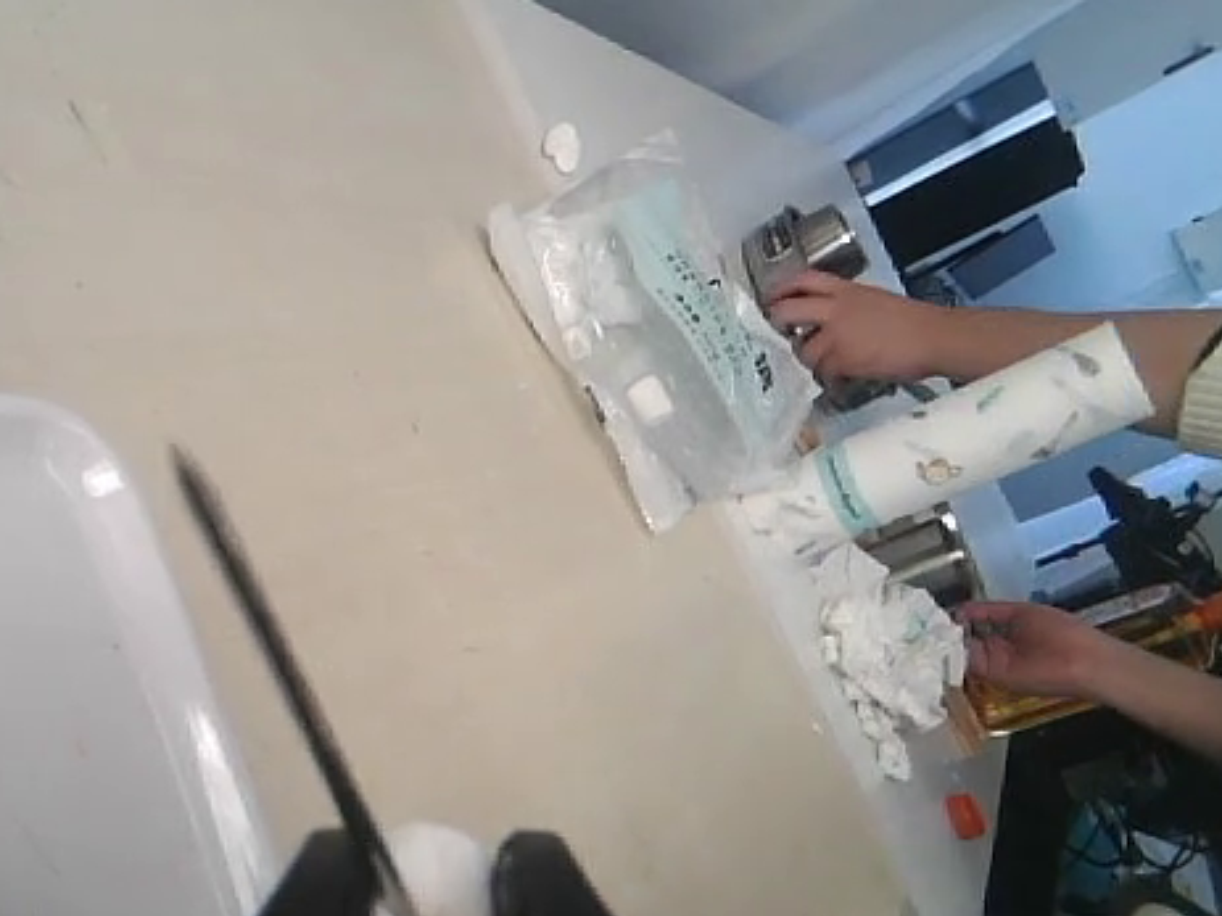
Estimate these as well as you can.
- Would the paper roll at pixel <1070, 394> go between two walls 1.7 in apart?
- no
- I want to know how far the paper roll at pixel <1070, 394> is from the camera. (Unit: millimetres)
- about 814 mm
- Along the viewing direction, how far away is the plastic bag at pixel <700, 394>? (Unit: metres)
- about 0.786 m
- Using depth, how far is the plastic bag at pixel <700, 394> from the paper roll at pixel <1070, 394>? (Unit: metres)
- about 0.236 m
